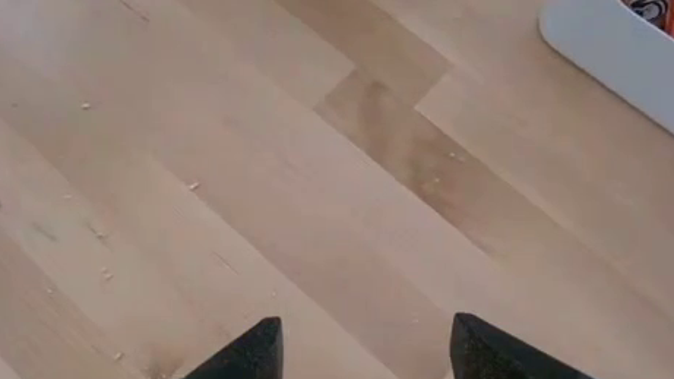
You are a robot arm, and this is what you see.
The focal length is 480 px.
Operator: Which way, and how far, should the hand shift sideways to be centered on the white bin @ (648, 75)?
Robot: Close to 19.0 cm to the right.
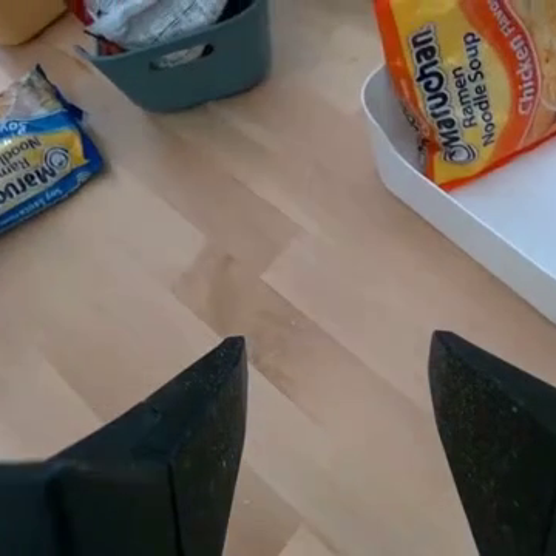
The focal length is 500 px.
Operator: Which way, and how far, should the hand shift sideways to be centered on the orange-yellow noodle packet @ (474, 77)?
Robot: Close to 9.6 cm to the right.
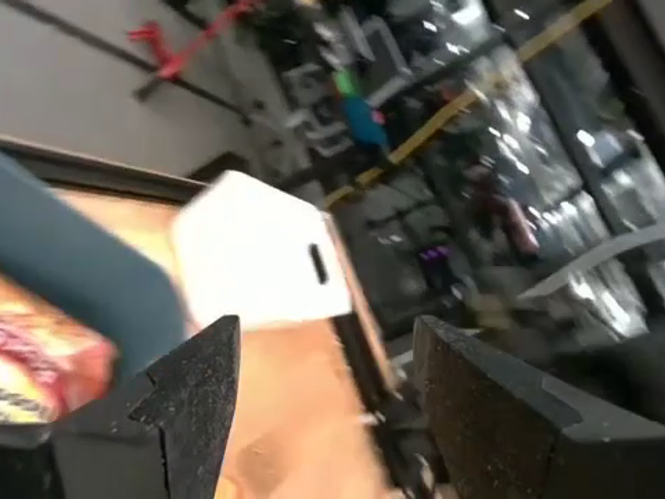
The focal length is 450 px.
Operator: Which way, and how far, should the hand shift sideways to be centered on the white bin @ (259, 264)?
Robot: Close to 3.2 cm to the left.
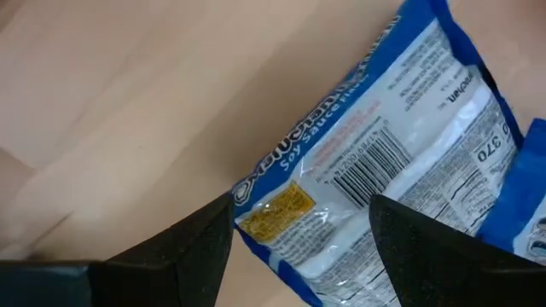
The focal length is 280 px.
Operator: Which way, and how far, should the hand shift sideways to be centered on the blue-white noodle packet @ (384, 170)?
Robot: Close to 3.5 cm to the right.
